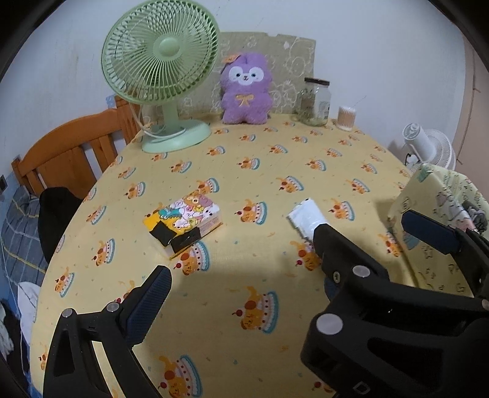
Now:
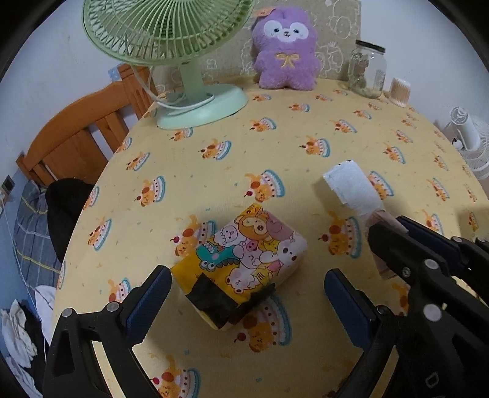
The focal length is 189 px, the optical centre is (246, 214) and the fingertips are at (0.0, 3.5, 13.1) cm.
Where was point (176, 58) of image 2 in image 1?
[160, 100]
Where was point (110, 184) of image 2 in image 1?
[104, 186]
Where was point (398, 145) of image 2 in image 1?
[323, 159]
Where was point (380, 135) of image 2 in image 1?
[310, 153]
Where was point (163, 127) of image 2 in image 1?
[146, 151]
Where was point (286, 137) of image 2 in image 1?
[230, 158]
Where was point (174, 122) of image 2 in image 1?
[155, 147]
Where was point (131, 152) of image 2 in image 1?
[122, 166]
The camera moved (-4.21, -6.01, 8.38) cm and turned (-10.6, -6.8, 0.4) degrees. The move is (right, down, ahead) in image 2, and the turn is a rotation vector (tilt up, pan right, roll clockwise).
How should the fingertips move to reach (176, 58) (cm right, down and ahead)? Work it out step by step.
Same point in image 1: (160, 100)
Lens distortion: too large to triangulate
Depth by eye ≈ 15.8 cm
Right of the camera ≈ -8.5 cm
Down from the camera ≈ -18.8 cm
From the fingertips = (right, down, depth) - fingertips = (-8.5, -18.8, 15.8) - (0.0, 3.5, 13.1) = (-8.5, -22.3, 2.7) cm
Between the fingers? no
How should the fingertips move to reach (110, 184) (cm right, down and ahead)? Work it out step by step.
Same point in image 1: (104, 186)
Lens distortion: large, but it mostly cancels out here
Corrected for the turn = (104, 186) rotated by (10.6, 6.8, -0.4) degrees = (131, 153)
Disparity in y = 153 - 184 = -31 px
Pixels from centre = 153 - 214 = -61 px
Depth = (focal length × move down - pixels from centre × move ahead) / disparity = (189 × (-6.01) - (-61) × 8.38) / (-31) = (-1135.89 - (-511.18)) / (-31) = -624.71 / (-31) = 20.2 cm
Right of the camera ≈ -18.3 cm
Down from the camera ≈ -4.0 cm
From the fingertips = (right, down, depth) - fingertips = (-18.3, -4.0, 20.2) - (0.0, 3.5, 13.1) = (-18.3, -7.5, 7.1) cm
Between the fingers? no
